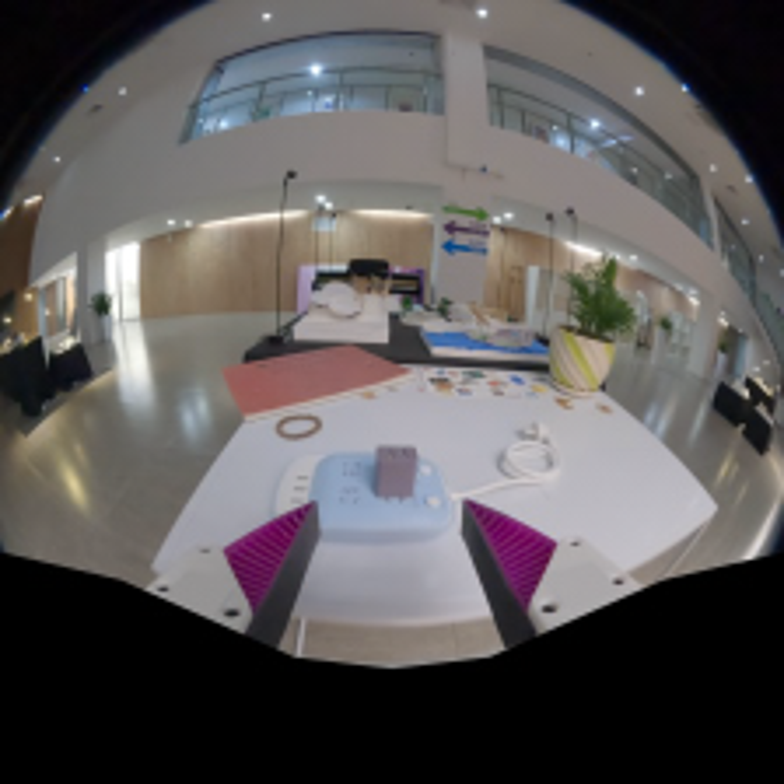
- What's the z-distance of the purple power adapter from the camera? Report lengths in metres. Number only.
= 0.275
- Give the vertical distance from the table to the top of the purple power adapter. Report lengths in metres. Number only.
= 0.086
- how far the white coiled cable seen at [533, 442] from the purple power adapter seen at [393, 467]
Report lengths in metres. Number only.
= 0.271
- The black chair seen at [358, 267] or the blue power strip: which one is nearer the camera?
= blue power strip
